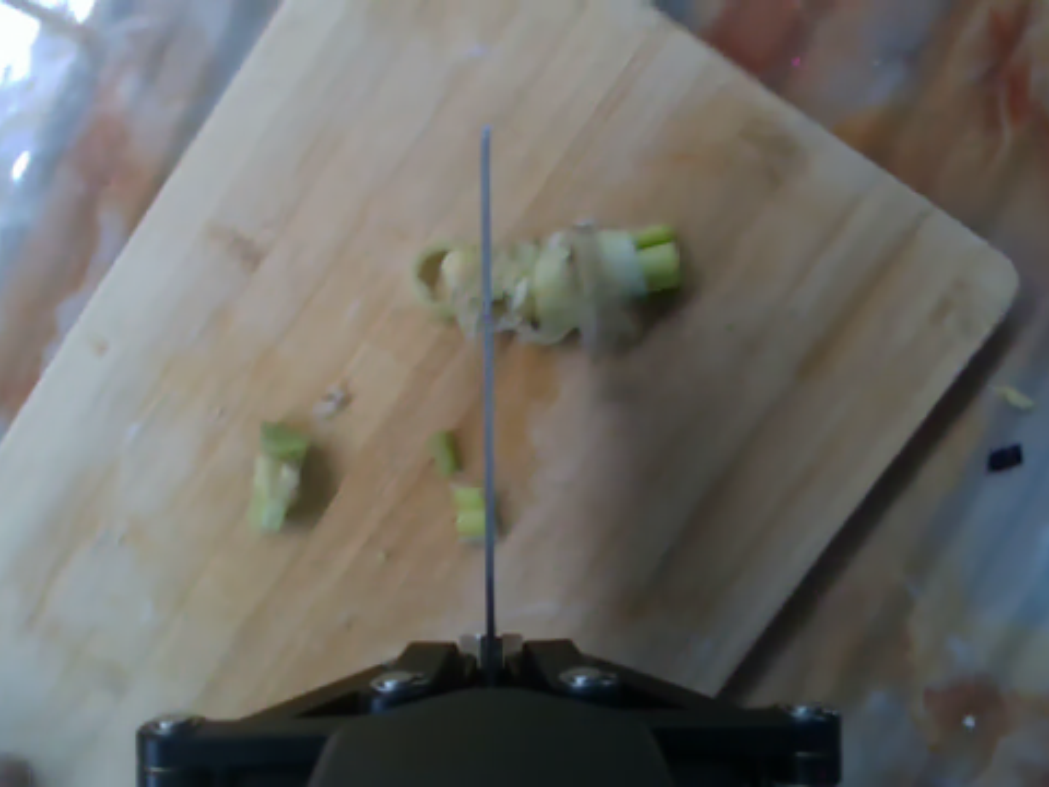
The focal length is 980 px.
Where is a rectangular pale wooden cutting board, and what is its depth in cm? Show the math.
Location: (105, 611)
Edges: (112, 273), (727, 674)
Span in the image = √((727 - 112)² + (674 - 273)²) = 734 px
True span ≈ 23.4 cm
Depth = focal length · true span / span in the image = 980 · 23.4 / 734 = 31.2 cm
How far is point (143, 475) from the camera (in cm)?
31.7
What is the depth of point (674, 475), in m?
0.31
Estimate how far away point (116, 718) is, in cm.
32.5
